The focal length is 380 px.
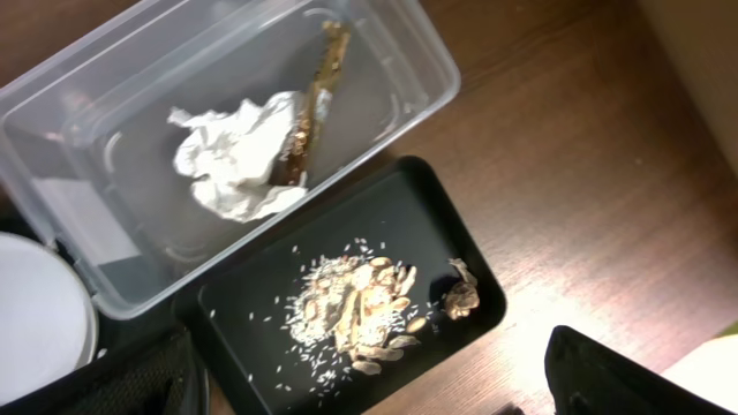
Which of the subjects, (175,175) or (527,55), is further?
(527,55)

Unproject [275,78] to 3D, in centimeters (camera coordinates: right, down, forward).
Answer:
(-9.2, -13.0, 38.0)

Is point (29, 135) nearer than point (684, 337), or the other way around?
point (29, 135)

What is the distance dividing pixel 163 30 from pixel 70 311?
0.911 feet

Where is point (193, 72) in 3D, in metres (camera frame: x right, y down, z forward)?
(-0.172, -0.134, 0.372)

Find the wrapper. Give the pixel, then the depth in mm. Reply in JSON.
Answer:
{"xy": [311, 115], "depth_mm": 345}

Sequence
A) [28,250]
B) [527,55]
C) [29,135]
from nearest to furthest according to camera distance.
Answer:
1. [29,135]
2. [28,250]
3. [527,55]

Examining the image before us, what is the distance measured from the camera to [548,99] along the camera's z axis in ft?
1.35

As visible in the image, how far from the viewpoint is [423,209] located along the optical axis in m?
0.39

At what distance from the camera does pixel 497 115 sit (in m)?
0.41

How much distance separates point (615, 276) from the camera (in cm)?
41.6

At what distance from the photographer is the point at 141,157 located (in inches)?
14.41

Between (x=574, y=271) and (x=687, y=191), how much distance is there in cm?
16.7

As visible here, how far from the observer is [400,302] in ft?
1.26

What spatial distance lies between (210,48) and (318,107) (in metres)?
0.13

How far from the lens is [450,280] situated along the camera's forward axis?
392 millimetres

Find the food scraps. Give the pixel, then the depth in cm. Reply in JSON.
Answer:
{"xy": [359, 306], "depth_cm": 37.6}

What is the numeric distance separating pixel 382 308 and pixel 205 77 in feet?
0.96

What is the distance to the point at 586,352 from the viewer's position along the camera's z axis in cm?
7.8

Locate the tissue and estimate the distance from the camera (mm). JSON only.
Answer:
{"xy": [236, 156], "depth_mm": 316}
